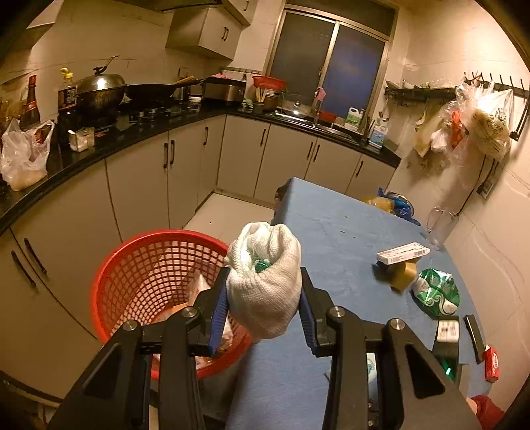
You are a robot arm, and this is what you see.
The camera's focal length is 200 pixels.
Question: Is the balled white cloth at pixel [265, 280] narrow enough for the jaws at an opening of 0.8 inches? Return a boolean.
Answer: false

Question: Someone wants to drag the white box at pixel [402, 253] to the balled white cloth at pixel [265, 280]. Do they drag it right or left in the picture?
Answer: left

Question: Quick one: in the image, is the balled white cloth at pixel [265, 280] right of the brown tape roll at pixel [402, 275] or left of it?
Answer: left

